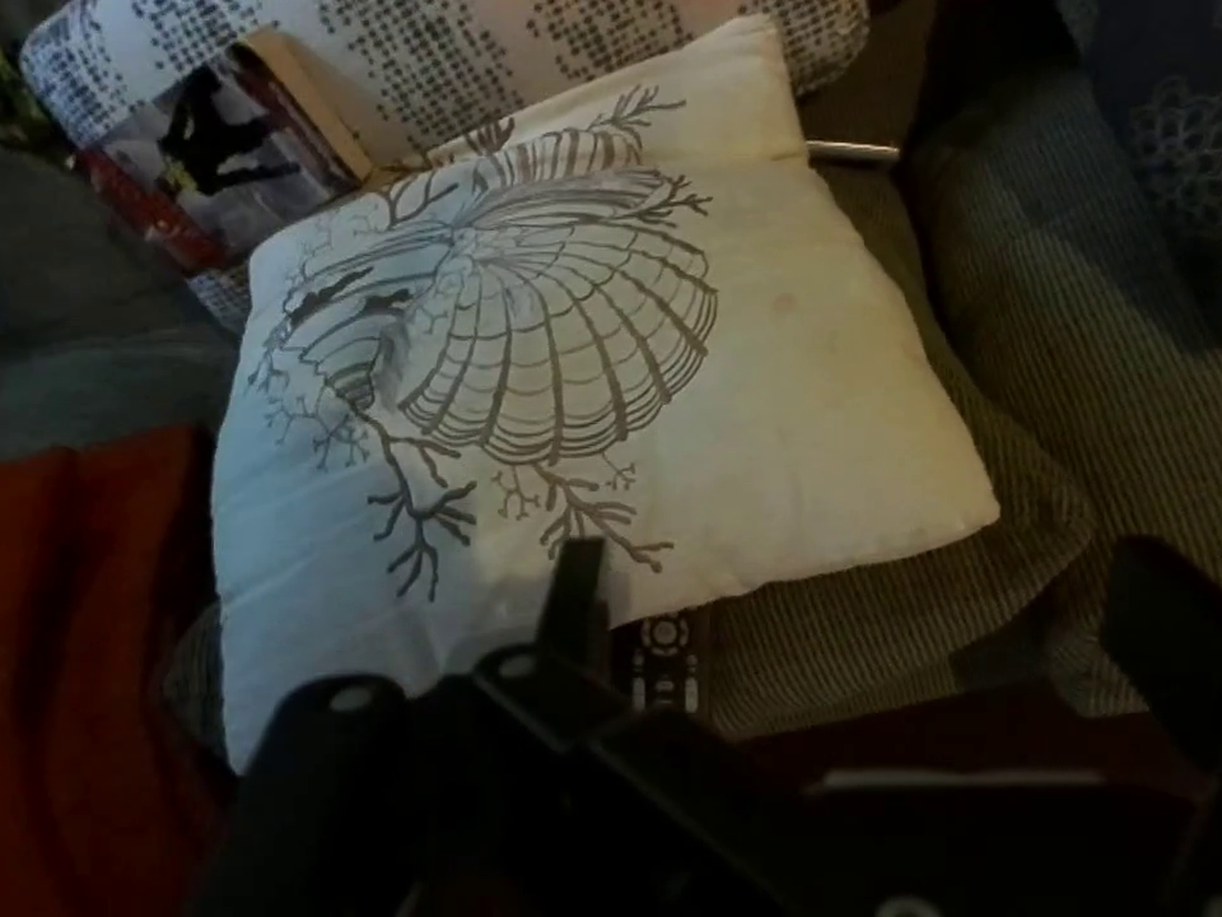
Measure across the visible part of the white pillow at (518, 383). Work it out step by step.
Physical size ≈ 37.6 cm
Edge pixels: (216, 479), (881, 269)
Apparent size = sqrt((881 - 216)^2 + (479 - 269)^2) = 697 px
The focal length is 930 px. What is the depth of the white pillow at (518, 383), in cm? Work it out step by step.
Distance = focal length * physical size / apparent size = 930 * 37.6 / 697 = 50.2 cm
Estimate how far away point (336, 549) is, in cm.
46.4
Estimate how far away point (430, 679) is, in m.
0.465
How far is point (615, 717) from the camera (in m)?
0.099
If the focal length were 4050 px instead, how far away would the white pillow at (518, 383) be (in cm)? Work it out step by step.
Distance = focal length * physical size / apparent size = 4050 * 37.6 / 697 = 218.5 cm
